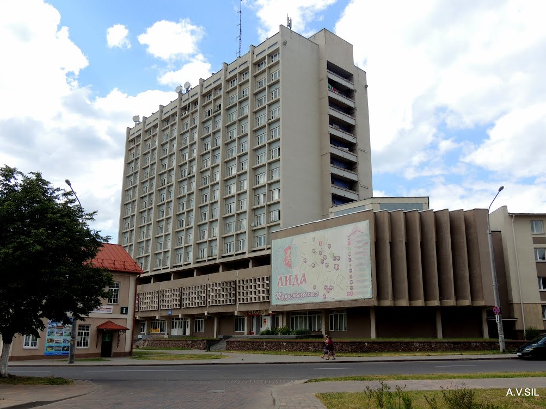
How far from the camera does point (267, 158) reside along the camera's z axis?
6637 centimetres

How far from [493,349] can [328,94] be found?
142 ft

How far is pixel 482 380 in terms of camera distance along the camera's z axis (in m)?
16.2

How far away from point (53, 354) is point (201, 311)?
29.3m

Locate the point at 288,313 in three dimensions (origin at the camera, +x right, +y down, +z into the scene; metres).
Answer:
(1.76, 12.62, 55.66)

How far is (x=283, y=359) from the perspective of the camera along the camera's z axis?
34221mm

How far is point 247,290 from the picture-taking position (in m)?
59.3

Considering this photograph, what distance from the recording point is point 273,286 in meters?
54.4

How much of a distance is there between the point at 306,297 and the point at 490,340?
58.9 feet

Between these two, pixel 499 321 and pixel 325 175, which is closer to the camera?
pixel 499 321

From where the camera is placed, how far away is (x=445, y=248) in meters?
46.2

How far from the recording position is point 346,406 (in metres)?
11.6

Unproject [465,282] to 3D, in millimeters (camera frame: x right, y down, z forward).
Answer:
(18093, 7279, 45219)

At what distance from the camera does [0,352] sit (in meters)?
37.7

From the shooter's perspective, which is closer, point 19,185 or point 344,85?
point 19,185

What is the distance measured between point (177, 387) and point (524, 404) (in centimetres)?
1138

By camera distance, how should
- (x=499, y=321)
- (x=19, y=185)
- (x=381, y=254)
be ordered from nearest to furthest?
(x=19, y=185) → (x=499, y=321) → (x=381, y=254)

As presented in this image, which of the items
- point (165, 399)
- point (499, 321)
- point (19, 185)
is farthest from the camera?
point (499, 321)

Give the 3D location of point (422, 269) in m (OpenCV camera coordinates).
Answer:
(14.16, 6.17, 45.71)

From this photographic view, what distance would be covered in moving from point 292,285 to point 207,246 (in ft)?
79.3

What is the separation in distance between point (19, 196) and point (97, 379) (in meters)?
8.75

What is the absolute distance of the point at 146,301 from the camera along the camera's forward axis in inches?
3023

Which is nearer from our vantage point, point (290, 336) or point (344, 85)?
point (290, 336)
